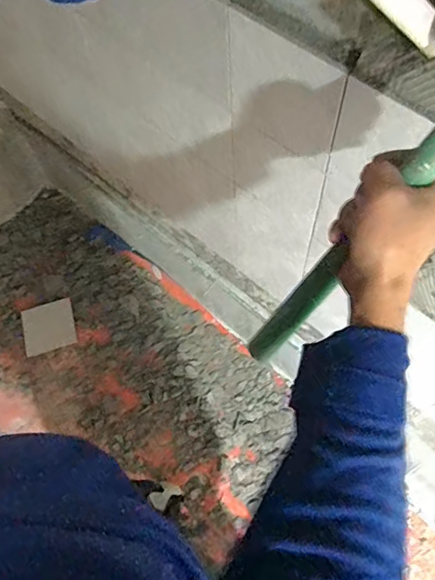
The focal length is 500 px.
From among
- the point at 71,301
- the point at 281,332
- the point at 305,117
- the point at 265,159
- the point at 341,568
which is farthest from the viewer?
the point at 71,301

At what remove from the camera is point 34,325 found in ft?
5.178

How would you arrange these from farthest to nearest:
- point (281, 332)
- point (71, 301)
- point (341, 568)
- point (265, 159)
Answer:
point (71, 301) > point (265, 159) > point (281, 332) > point (341, 568)

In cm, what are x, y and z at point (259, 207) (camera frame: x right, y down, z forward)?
(6.6, -12.7, 76.7)

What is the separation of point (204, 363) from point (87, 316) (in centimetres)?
39.4

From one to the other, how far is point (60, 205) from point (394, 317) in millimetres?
1590

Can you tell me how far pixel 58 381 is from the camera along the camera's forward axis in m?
1.512

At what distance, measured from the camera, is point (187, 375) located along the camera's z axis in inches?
59.00

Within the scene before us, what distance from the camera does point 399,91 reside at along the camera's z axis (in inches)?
17.09

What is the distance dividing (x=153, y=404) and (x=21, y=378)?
15.63 inches

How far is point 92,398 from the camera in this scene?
58.71 inches

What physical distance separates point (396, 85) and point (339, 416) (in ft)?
0.970

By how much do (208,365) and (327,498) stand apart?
3.916 feet

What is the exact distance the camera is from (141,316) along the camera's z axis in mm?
1571

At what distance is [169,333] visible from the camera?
154.5 centimetres

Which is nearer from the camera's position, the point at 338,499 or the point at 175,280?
the point at 338,499

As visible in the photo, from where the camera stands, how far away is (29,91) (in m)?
1.337

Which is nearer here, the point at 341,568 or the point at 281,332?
the point at 341,568

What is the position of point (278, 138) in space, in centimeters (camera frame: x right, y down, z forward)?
(7.5, -18.6, 60.3)

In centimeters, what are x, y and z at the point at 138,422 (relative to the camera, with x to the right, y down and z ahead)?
(-22.1, 37.2, 145.6)

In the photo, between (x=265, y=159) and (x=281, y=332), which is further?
(x=265, y=159)

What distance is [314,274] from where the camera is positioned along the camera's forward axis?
41.0 cm

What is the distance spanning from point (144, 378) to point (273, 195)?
93.4cm
